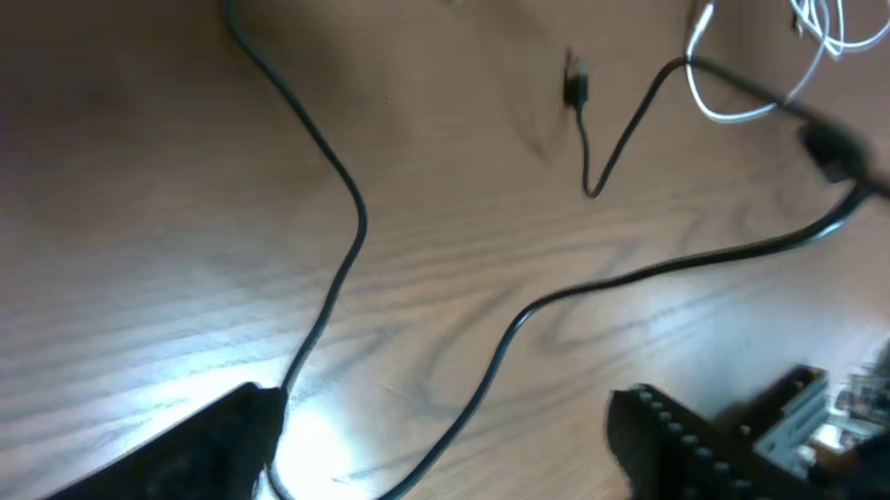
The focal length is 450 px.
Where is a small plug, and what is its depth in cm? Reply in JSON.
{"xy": [576, 74], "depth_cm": 28.8}
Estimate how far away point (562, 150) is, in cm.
28.7
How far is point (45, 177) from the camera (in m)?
0.160
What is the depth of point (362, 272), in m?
0.225
